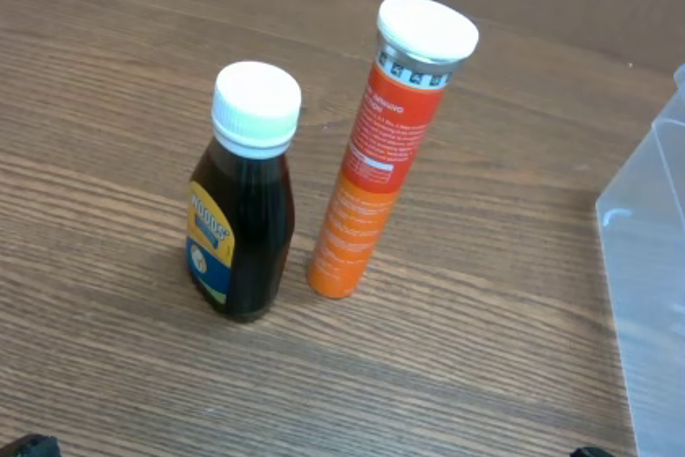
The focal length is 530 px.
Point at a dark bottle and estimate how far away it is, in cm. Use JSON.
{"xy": [241, 205], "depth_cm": 19.9}
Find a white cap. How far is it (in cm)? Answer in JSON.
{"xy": [256, 104], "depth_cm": 17.3}
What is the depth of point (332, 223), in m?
0.237
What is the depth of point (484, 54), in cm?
48.7
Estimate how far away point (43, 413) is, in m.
0.207
